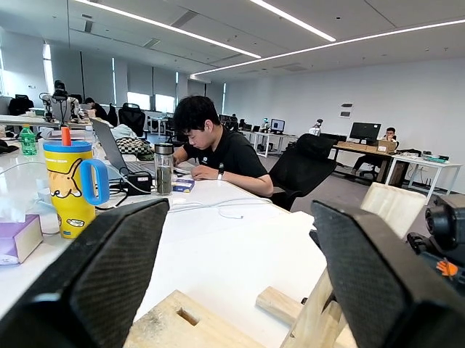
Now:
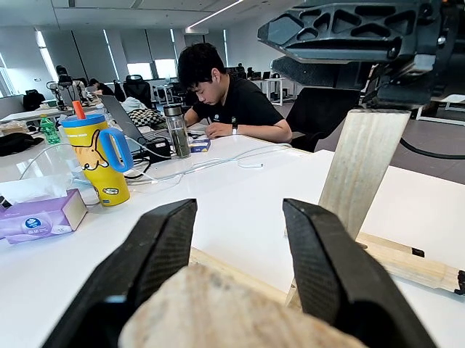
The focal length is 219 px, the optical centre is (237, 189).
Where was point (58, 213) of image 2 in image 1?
[8, 241]
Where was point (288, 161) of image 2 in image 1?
[268, 217]
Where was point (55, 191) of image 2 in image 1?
[13, 214]
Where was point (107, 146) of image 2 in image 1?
[86, 176]
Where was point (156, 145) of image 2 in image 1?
[138, 178]
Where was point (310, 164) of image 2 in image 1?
[289, 225]
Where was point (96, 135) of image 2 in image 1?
[77, 164]
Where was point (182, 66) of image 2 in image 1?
[181, 109]
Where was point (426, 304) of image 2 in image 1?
out of view
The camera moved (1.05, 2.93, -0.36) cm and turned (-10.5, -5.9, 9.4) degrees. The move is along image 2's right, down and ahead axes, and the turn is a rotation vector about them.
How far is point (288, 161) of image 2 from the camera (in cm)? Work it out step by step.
Match in image 1: (268, 217)
Lens distortion: small
Corrected for the turn = (268, 217) rotated by (10.5, 5.9, -9.4) degrees = (292, 170)
Disparity in y = 170 - 161 = 9 px, too small to triangulate
Depth ~ 69.8 cm
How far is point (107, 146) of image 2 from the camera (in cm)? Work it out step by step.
Match in image 1: (86, 176)
Lens distortion: small
Corrected for the turn = (86, 176) rotated by (10.5, 5.9, -9.4) degrees = (112, 159)
Disparity in y = 159 - 146 = 13 px
Pixels from centre = 159 - 189 = -30 px
Depth = (focal length * move down - pixels from centre * move ahead) / disparity = (219 * 2.93 - (-30) * (-0.36)) / 13 = (641.67 - 10.8) / 13 = 630.87 / 13 = 48.5 cm
